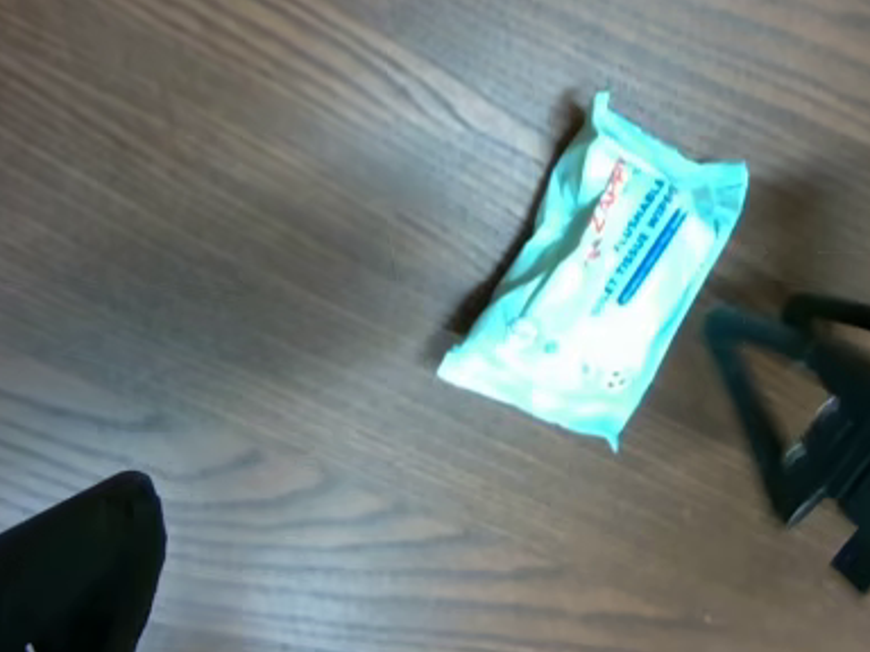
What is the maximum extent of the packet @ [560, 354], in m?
0.12m, roughly.
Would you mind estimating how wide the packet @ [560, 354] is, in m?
I'd put it at 0.07m.
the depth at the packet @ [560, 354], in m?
It's 0.28m away.
